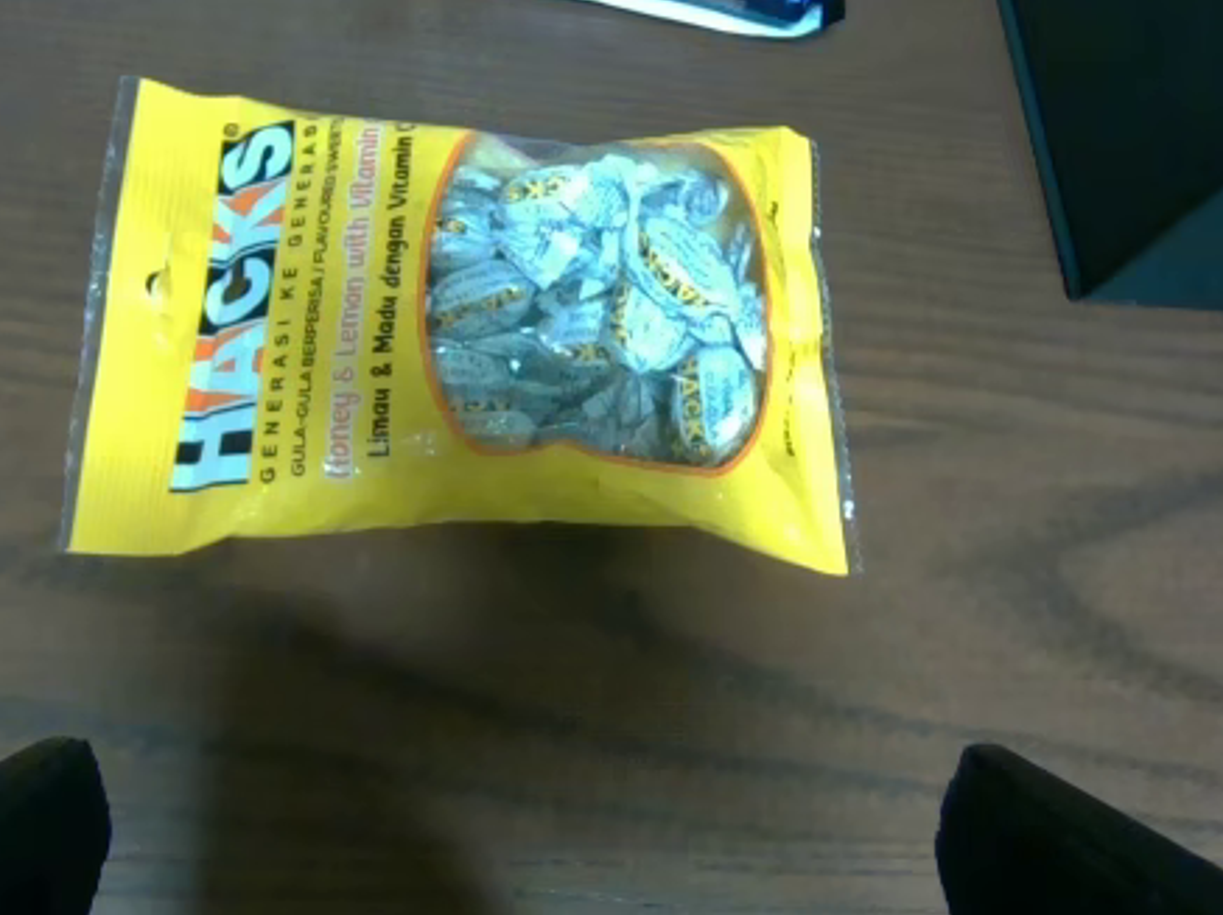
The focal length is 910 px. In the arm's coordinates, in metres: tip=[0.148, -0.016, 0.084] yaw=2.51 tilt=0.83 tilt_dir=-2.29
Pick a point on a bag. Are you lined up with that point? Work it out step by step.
Bag: pixel (437, 325)
Where the gripper would land if lowered vertically: (466, 804)
Offset right in the image ≈ -0.010 m
Offset up in the image ≈ 0.091 m
Image right, in the arm's axes = (cos(yaw), sin(yaw)) = (cos(2.51), sin(2.51)) = (-0.807, 0.590)
Image up, in the arm's axes = (-sin(yaw), cos(yaw)) = (-0.590, -0.807)
Move = offset right × image right + offset up × image up = -0.010 × (-0.807, 0.590) + 0.091 × (-0.590, -0.807) = (-0.046, -0.079) m
Goal = tip + move = (0.148, -0.016) + (-0.046, -0.079) = (0.102, -0.095) m
Length of the move = √((-0.046)² + (-0.079)²) = 0.091 m
Lined up (within 0.02 m)? 0.091 ≥ 0.02, so no
